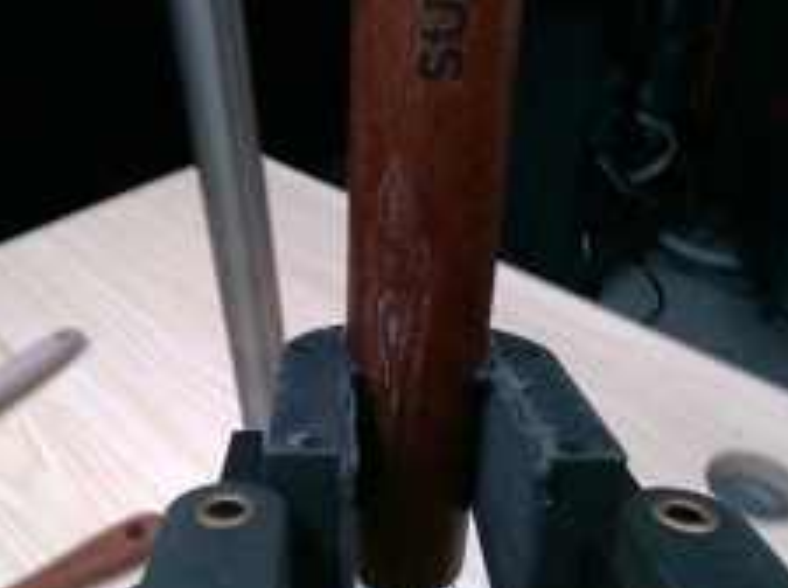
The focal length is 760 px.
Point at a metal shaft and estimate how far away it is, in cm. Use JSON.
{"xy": [204, 33], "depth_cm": 19.2}
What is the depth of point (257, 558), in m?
0.063
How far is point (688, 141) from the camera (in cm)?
173.9
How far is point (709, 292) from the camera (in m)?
1.645
